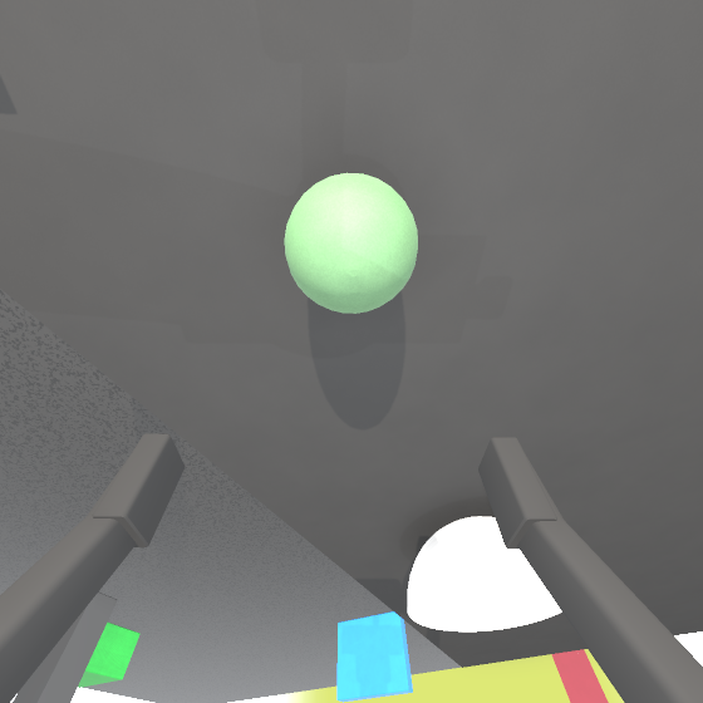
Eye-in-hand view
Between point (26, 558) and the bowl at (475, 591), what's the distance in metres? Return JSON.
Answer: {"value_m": 2.402}
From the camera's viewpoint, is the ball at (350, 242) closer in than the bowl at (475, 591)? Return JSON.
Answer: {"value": true}
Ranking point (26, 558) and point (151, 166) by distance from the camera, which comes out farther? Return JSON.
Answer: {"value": "point (26, 558)"}
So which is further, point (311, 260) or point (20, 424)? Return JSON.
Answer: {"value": "point (20, 424)"}
